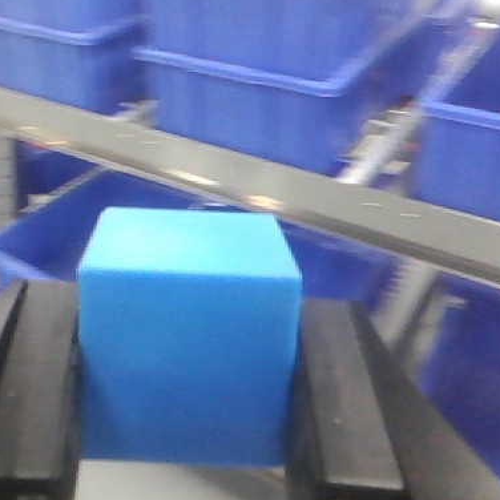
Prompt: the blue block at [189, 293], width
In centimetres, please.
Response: Close to 3.2 cm.

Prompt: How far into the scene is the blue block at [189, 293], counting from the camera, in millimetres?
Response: It's roughly 95 mm from the lens.

